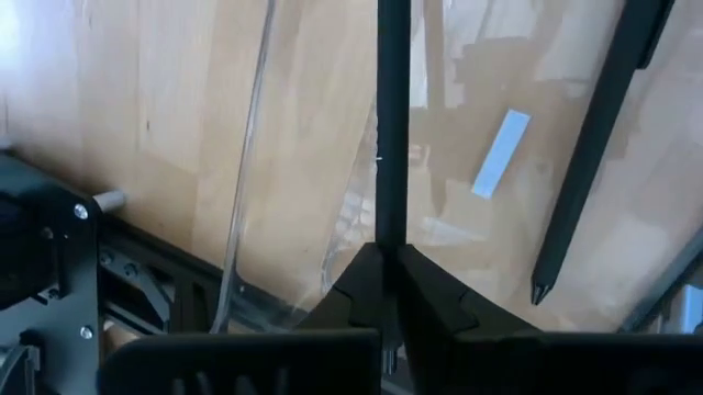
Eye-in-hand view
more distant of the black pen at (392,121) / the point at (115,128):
The point at (115,128)
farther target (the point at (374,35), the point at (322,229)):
The point at (322,229)
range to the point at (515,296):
17.5 centimetres
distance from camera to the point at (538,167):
15.2 centimetres
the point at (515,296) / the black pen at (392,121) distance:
12.3 centimetres
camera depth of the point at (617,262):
15.5 centimetres
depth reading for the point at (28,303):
26.8 centimetres
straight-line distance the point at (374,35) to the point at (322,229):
10.1 centimetres
